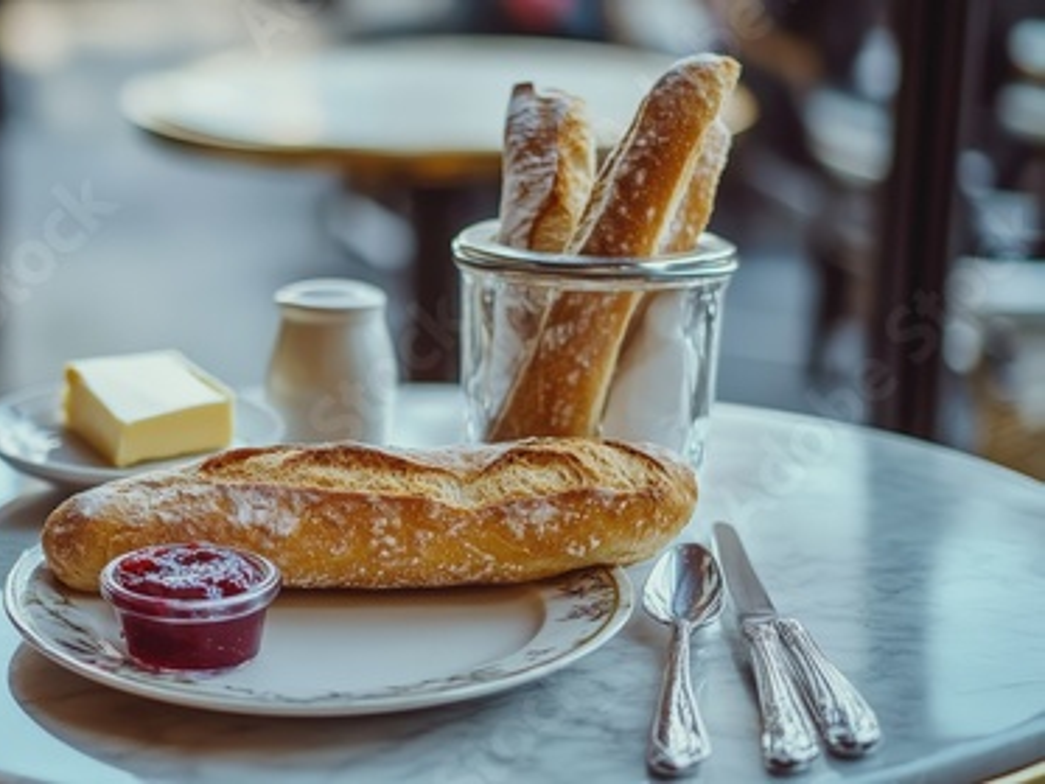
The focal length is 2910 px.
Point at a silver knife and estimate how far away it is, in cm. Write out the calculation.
Position in the image: (794, 659)
Edges: (715, 525), (844, 754)
Size in the image = sqrt((844 - 715)^2 + (754 - 525)^2) = 263 px
Physical size ≈ 9.4 cm
Depth = focal length * physical size / size in the image = 2910 * 9.4 / 263 = 104.0 cm
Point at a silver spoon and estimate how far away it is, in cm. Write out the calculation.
Position in the image: (682, 611)
Edges: (673, 774), (687, 544)
Size in the image = sqrt((687 - 673)^2 + (774 - 544)^2) = 230 px
Physical size ≈ 8.7 cm
Depth = focal length * physical size / size in the image = 2910 * 8.7 / 230 = 110.1 cm
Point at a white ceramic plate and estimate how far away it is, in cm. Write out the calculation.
Position in the image: (343, 645)
Edges: (35, 645), (623, 623)
Size in the image = sqrt((623 - 35)^2 + (645 - 623)^2) = 588 px
Physical size ≈ 21.4 cm
Depth = focal length * physical size / size in the image = 2910 * 21.4 / 588 = 105.9 cm
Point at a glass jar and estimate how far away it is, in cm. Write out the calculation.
Position in the image: (589, 343)
Edges: (463, 331), (715, 351)
Size in the image = sqrt((715 - 463)^2 + (351 - 331)^2) = 253 px
Physical size ≈ 10.5 cm
Depth = focal length * physical size / size in the image = 2910 * 10.5 / 253 = 120.8 cm
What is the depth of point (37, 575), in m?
1.096
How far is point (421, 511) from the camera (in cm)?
109.2
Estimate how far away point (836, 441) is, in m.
1.357
